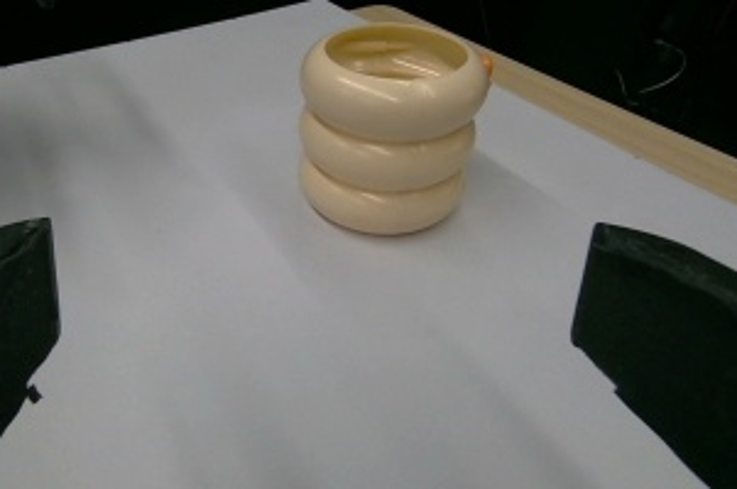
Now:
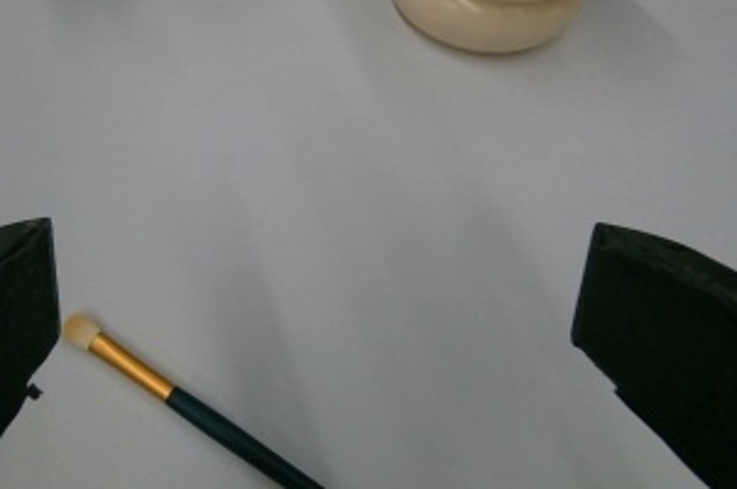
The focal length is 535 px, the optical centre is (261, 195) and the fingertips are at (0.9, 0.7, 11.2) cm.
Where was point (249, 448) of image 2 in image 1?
out of view
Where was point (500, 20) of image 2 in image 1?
[403, 206]
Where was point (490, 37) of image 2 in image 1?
[399, 220]
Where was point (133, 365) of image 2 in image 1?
out of view
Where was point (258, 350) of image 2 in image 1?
out of view
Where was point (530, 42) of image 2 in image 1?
[433, 219]
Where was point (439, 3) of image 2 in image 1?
[349, 200]
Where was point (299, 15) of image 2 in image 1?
[231, 230]
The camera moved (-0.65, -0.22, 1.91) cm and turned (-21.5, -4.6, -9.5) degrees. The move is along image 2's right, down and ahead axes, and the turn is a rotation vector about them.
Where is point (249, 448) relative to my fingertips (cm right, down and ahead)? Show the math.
In image 1: out of view, so can't triangulate
Depth by eye ≈ 17.9 cm
Right of the camera = (x − centre x) × depth / focal length = (249 − 261) × 17.9 / 535 = -0.4 cm
Down from the camera = (y − centre y) × depth / focal length = (448 − 195) × 17.9 / 535 = 8.5 cm
Offset = (right, down, depth) − fingertips = (-0.4, 8.5, 17.9) − (0.9, 0.7, 11.2) = (-1.3, 7.8, 6.7) cm
Is that point where the fingertips would close? no
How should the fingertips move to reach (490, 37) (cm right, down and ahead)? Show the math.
In image 1: (399, 220)
Lens distortion: small, but there's too little parallax to triangulate reliably
Depth by eye ≈ 26.5 cm
Right of the camera ≈ 11.5 cm
Down from the camera ≈ -7.9 cm
Offset = (right, down, depth) − fingertips = (11.5, -7.9, 26.5) − (0.9, 0.7, 11.2) = (10.6, -8.6, 15.3) cm
Is that point where the fingertips would close? no
